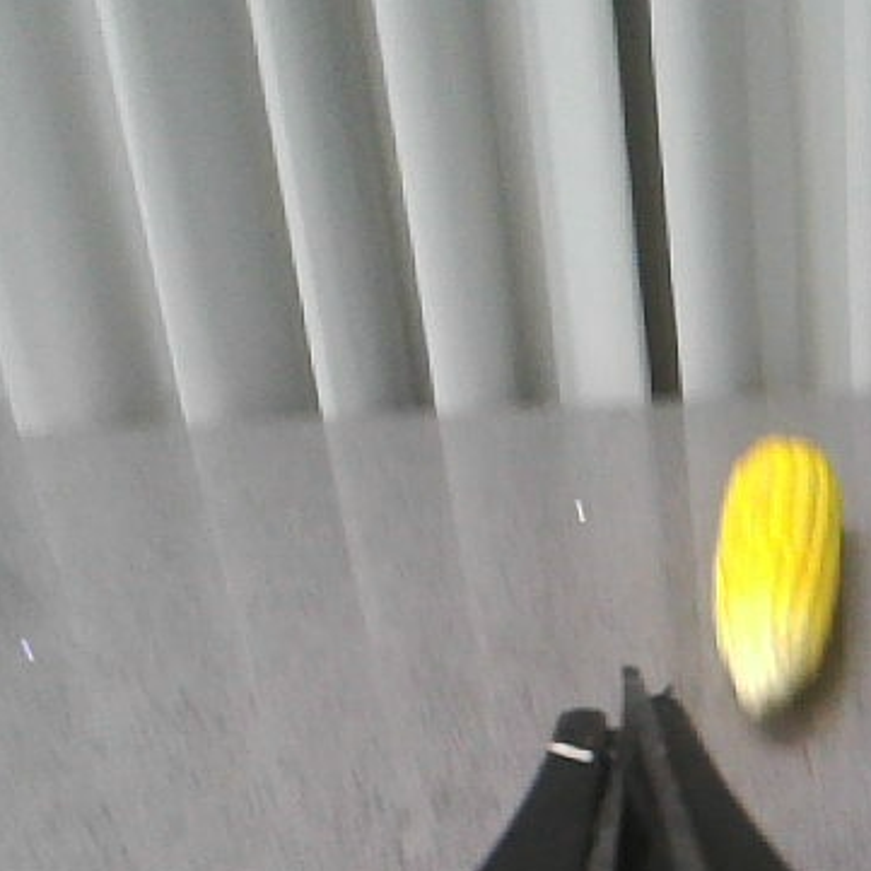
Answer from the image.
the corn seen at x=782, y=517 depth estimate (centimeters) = 46.8
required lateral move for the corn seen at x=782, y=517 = right
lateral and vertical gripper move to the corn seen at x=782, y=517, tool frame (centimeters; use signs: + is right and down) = (6.4, 11.0)
